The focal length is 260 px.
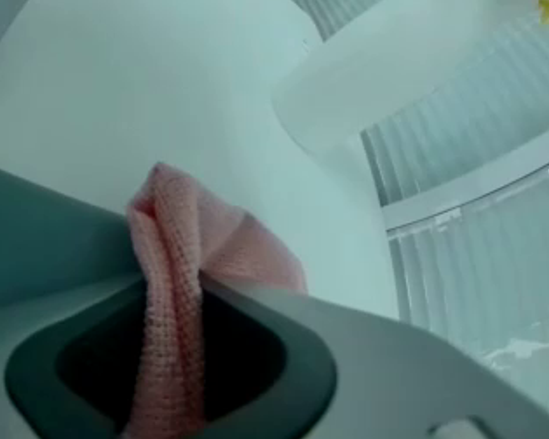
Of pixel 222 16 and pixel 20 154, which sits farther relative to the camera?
pixel 222 16

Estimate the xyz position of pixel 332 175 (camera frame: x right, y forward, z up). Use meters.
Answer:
(0.063, 0.294, 0.046)

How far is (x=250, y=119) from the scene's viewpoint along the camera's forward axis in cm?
20.8

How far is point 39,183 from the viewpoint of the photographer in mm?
80

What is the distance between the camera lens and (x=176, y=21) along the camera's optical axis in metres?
0.171

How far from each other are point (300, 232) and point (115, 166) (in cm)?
14.9

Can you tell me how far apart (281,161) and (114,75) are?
150 mm

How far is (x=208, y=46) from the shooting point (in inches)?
7.64

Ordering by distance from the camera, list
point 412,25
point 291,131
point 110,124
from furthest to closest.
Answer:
point 291,131 > point 412,25 > point 110,124

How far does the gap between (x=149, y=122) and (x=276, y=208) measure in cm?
11.1

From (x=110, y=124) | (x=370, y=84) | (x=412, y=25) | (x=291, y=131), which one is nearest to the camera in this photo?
(x=110, y=124)

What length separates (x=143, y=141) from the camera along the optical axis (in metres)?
0.126

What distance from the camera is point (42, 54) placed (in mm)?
81

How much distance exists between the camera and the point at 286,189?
0.220 meters

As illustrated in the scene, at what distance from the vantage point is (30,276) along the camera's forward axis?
0.226 ft

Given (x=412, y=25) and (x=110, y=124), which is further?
(x=412, y=25)

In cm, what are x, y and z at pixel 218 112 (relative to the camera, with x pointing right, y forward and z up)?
(-3.8, 18.0, 7.8)

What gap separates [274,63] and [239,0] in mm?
117

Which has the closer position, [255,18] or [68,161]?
[68,161]

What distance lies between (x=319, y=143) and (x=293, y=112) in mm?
42

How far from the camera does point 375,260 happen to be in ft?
1.057

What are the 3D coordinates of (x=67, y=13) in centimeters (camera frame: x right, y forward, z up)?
(-12.2, 9.3, 12.5)

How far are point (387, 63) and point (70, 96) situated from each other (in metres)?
0.228
